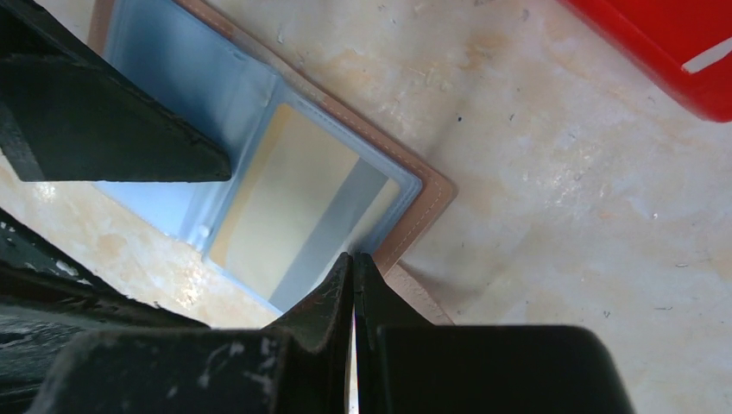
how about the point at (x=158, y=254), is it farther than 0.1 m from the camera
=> Yes
